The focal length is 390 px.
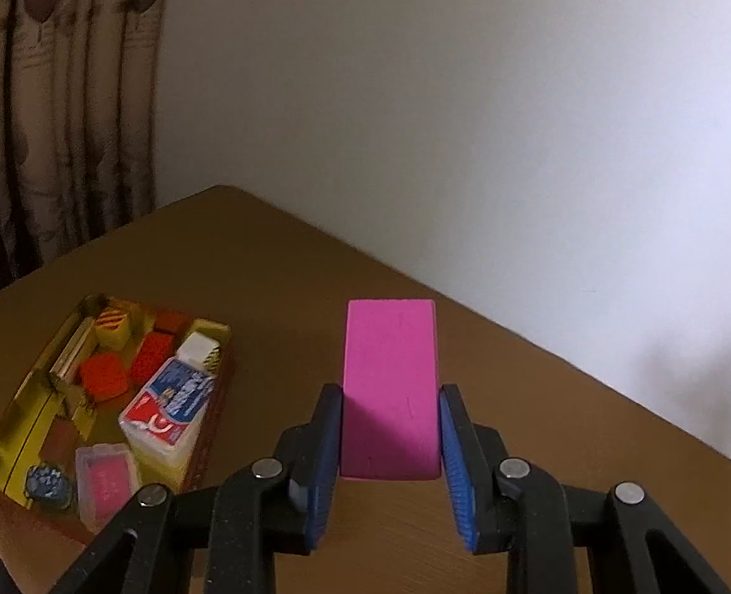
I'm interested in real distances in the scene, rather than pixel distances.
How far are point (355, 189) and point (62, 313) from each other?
0.477m

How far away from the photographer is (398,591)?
0.246m

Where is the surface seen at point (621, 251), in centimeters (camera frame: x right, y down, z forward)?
(35.6, -6.2, 45.6)

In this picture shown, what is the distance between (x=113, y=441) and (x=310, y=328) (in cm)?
26.2

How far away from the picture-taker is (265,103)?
2.032 ft

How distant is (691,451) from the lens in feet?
1.315

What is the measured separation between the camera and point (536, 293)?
54.5cm

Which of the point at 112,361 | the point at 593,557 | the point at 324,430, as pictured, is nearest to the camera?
the point at 593,557

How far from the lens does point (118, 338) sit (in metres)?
0.358

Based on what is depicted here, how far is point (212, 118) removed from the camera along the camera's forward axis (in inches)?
27.32

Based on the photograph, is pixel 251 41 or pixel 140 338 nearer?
pixel 140 338

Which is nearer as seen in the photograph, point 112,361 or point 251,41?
point 112,361

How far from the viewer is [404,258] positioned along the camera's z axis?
2.061 ft

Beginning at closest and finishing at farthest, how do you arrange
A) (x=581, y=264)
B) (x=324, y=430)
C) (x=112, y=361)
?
1. (x=324, y=430)
2. (x=112, y=361)
3. (x=581, y=264)

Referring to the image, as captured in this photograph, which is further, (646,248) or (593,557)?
(646,248)

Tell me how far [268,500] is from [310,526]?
0.011 m

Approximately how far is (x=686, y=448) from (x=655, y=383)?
125 millimetres

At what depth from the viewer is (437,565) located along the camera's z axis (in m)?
0.269

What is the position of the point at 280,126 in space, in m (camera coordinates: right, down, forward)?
(-0.152, -0.297, 0.627)

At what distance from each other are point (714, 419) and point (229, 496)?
74.3 cm

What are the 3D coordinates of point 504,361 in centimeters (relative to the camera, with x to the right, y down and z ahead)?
(18.7, 8.8, 49.8)

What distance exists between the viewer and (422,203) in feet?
1.883

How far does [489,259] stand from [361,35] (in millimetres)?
394
